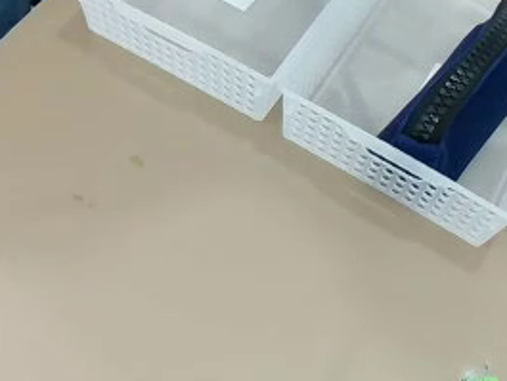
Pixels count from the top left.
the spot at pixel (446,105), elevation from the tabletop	8.4 centimeters
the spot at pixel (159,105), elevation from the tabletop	0.0 centimeters
